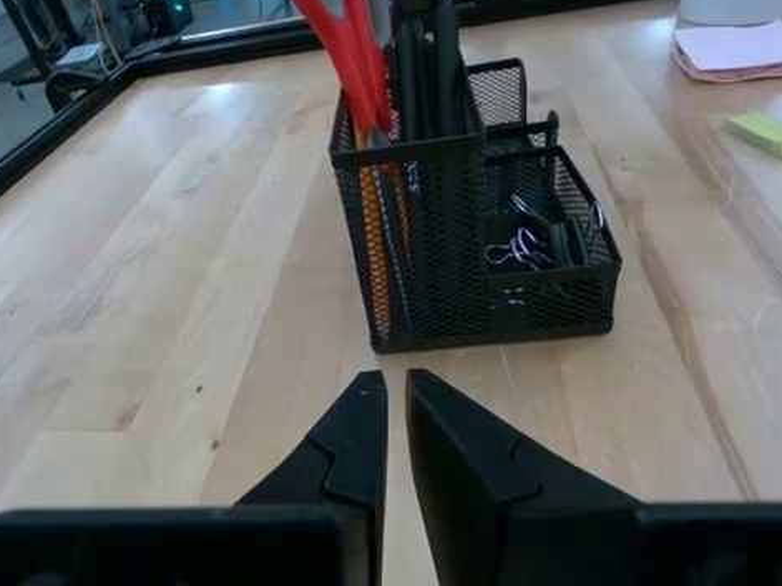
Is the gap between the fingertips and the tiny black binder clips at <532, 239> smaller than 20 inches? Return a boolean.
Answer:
True
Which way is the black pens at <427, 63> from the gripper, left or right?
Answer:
Right
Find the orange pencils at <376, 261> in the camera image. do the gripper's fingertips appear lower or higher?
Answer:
Lower
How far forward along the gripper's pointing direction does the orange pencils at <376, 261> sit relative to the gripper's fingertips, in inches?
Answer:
4.3 inches
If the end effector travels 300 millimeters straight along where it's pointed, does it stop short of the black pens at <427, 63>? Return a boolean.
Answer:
False
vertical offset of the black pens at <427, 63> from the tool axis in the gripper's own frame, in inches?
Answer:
2.7 inches up
